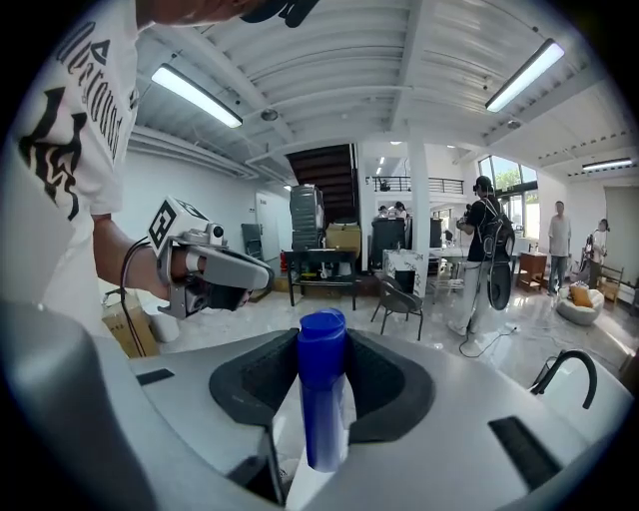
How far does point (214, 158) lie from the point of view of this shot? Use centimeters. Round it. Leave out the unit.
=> 205
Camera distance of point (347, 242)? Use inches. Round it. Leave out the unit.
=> 97
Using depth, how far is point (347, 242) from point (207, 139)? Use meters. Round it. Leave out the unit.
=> 3.11
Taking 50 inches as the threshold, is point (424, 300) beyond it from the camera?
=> yes
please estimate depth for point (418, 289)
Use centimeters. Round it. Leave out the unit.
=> 183
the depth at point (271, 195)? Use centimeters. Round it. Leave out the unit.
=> 452
